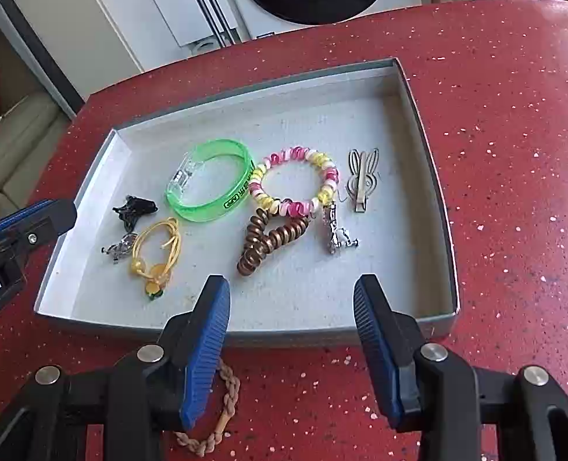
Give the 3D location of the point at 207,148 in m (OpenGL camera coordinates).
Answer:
(-0.065, 0.068, -0.292)

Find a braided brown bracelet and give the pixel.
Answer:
[215, 421]

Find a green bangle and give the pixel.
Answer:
[213,180]

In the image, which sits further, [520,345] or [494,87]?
[494,87]

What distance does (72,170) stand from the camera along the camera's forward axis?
39.3 cm

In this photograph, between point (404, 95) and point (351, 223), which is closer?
point (351, 223)

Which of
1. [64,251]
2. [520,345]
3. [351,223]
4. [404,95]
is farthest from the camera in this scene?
[64,251]

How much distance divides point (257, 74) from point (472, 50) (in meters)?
0.230

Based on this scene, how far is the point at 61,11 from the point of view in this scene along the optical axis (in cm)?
70.2

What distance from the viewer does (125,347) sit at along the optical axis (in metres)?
0.228

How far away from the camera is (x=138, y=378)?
69 mm

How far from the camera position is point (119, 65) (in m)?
0.871

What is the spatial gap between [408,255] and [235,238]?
115 mm

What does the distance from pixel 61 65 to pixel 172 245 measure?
39.21 inches

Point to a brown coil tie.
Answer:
(271, 240)

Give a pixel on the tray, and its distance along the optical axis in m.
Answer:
[439,205], 0.174 m

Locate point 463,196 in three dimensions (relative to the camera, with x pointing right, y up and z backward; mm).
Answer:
(116, 20, -210)

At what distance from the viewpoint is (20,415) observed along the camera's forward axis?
0.054 meters

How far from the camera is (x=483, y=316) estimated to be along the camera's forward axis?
16.8 centimetres

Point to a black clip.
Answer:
(134,206)

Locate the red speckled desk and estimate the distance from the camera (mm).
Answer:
[560,177], 188 mm

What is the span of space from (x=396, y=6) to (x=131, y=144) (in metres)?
1.028

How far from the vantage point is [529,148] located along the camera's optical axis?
0.208 m
